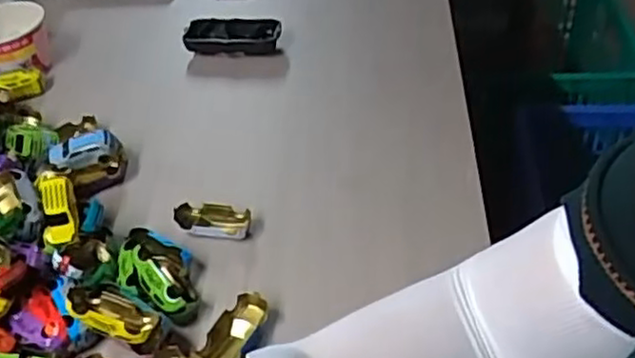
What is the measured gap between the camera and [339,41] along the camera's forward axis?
77.7cm

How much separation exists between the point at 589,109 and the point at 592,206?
774mm

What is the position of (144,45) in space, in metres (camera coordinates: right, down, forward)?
(-0.215, -0.166, 0.849)

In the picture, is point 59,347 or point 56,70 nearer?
point 59,347

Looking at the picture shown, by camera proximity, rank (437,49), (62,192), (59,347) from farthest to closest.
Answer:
(437,49) > (62,192) > (59,347)

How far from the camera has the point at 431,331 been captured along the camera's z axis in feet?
1.326

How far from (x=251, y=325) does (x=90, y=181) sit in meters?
0.223

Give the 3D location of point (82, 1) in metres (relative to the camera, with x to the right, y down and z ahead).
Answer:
(-0.304, -0.230, 0.881)

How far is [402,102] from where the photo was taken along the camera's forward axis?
2.311ft

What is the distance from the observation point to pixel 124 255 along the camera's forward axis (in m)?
0.542

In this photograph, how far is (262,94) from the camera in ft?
2.550

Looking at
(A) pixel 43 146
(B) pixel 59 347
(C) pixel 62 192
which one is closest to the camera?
(B) pixel 59 347

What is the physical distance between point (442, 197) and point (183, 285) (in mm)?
238

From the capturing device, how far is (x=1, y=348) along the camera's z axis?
476 millimetres

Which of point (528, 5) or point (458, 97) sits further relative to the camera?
point (528, 5)

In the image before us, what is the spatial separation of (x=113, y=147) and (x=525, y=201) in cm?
75.4

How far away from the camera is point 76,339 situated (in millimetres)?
490

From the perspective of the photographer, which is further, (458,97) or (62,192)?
(458,97)

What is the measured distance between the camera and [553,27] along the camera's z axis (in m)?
1.552

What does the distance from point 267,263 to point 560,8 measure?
1179 mm

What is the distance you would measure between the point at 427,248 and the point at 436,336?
0.193 meters

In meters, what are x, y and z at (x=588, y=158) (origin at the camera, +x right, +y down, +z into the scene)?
(0.441, -0.034, 1.178)

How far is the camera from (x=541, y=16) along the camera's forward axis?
1.526 meters
